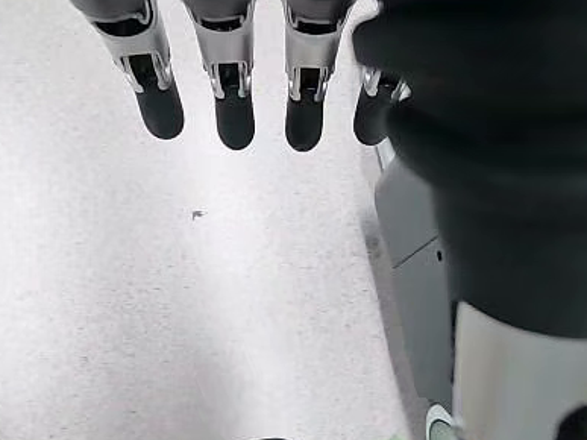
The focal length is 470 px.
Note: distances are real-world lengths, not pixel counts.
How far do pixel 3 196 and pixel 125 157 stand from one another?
165mm

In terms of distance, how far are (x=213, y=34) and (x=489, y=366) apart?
0.12 m

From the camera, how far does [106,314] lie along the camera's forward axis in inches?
23.72

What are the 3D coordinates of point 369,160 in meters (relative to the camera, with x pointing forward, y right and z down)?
(0.729, 0.114, -0.088)

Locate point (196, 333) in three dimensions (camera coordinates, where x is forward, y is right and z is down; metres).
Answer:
(0.602, -0.126, 0.146)

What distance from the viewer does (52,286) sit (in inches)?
24.09

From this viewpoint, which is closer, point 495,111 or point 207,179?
point 495,111

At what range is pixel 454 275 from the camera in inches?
3.05

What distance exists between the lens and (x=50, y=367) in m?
0.57

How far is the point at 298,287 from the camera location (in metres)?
0.64

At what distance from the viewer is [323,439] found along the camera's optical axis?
0.56m

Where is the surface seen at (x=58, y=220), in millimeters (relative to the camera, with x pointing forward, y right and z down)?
(648, -314, 3)

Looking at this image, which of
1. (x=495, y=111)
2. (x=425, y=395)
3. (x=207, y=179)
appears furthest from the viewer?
(x=207, y=179)

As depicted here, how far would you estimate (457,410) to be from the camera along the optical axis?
0.09m

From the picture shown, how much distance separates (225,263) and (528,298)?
23.24 inches

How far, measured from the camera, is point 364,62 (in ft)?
0.23

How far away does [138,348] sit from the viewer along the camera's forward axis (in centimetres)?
58.9

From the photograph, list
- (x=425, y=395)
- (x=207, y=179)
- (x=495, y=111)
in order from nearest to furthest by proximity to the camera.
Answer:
(x=495, y=111) < (x=425, y=395) < (x=207, y=179)

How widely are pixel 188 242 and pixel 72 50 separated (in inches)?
13.96

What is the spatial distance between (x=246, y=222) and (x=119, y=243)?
0.564 feet

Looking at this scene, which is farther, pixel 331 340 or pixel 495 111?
pixel 331 340

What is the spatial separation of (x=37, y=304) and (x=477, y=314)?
0.64 meters

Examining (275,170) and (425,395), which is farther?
(275,170)
